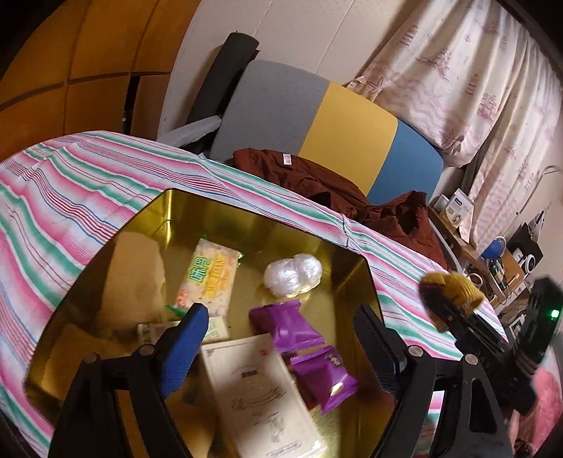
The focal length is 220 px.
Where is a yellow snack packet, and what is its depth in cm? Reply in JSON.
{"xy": [208, 278], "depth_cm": 20.0}
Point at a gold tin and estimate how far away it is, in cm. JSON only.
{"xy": [176, 208], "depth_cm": 25.1}
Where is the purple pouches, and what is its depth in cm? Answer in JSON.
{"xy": [321, 373], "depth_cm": 15.7}
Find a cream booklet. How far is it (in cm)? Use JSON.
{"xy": [260, 398], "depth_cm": 10.6}
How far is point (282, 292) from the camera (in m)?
0.23
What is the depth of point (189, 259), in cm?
23.4
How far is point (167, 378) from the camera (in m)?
0.06
